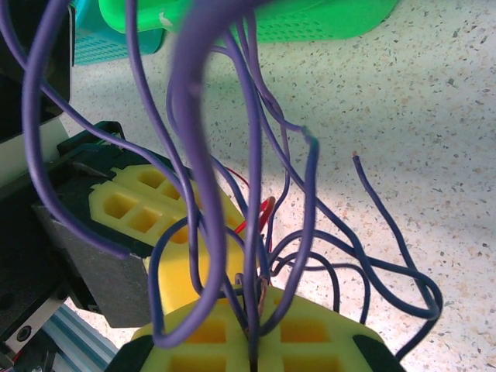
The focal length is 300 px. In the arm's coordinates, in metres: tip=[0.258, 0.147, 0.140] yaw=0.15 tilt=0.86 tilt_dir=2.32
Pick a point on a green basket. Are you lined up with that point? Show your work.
Green basket: pixel (284, 19)
Spot straight below the gripper: (361, 276)
Error right in the image ≈ -0.019 m
Error up in the image ≈ 0.164 m
Image right, in the arm's axes = (cos(yaw), sin(yaw)) = (cos(0.15), sin(0.15)) = (0.989, 0.149)
Image up, in the arm's axes = (-sin(yaw), cos(yaw)) = (-0.149, 0.989)
Move = error right · image right + error up · image up = -0.019 · (0.989, 0.149) + 0.164 · (-0.149, 0.989) = (-0.043, 0.159) m
New position = tip + move = (0.258, 0.147) + (-0.043, 0.159) = (0.215, 0.306) m
Distance to move = √((-0.043)² + 0.159²) = 0.165 m
Lined up (within 0.02 m)? 0.165 ≥ 0.02, so no
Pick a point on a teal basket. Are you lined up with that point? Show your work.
Teal basket: pixel (98, 43)
Spot straight below the gripper: (361, 276)
Error right in the image ≈ -0.237 m
Error up in the image ≈ 0.240 m
Image right, in the arm's axes = (cos(yaw), sin(yaw)) = (cos(0.15), sin(0.15)) = (0.989, 0.149)
Image up, in the arm's axes = (-sin(yaw), cos(yaw)) = (-0.149, 0.989)
Move = error right · image right + error up · image up = -0.237 · (0.989, 0.149) + 0.240 · (-0.149, 0.989) = (-0.270, 0.202) m
New position = tip + move = (0.258, 0.147) + (-0.270, 0.202) = (-0.012, 0.349) m
Distance to move = √((-0.270)² + 0.202²) = 0.337 m
Lined up (within 0.02 m)? 0.337 ≥ 0.02, so no
